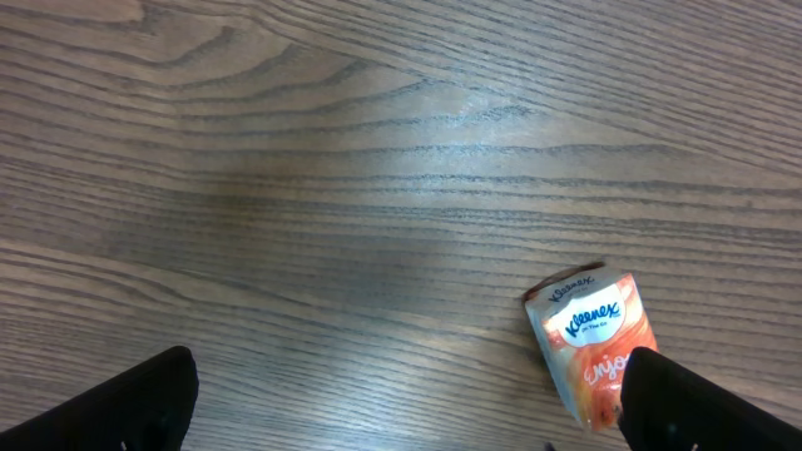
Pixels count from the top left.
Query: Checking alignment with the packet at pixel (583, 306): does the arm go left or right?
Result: The answer is right.
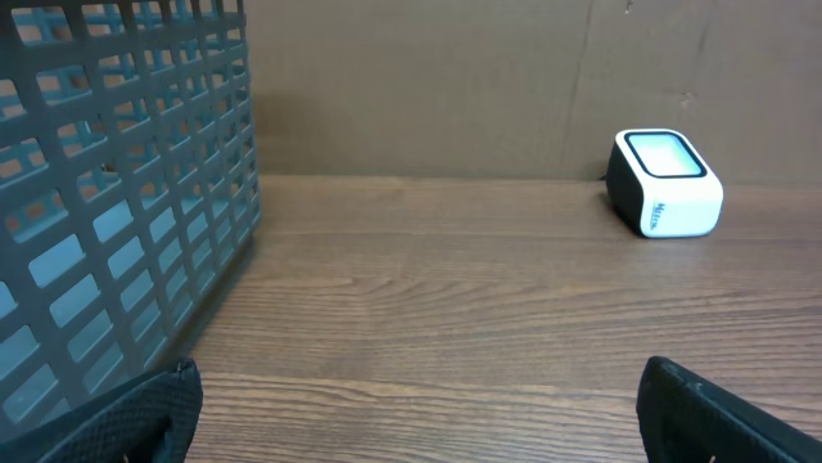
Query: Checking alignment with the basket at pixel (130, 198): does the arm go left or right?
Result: The answer is left.
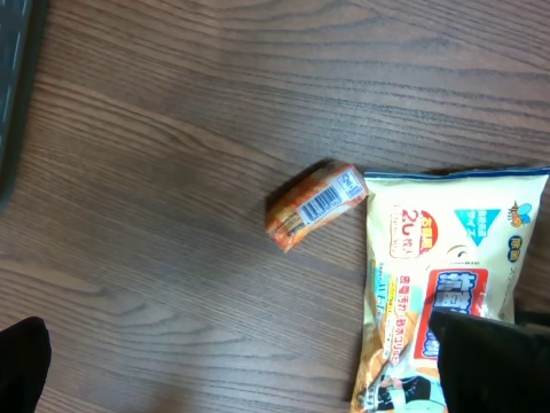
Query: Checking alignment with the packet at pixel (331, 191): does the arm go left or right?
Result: The answer is right.
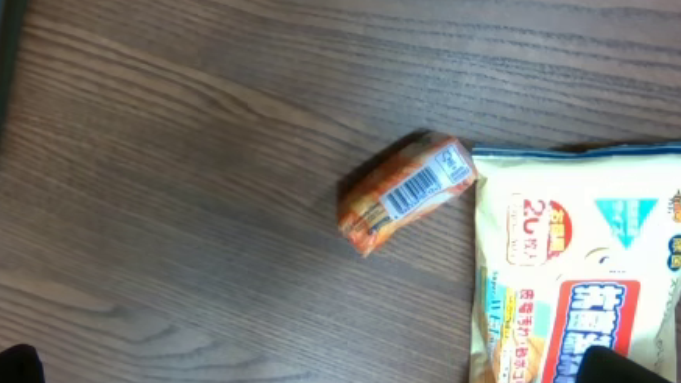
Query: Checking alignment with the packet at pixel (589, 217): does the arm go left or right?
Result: The answer is right.
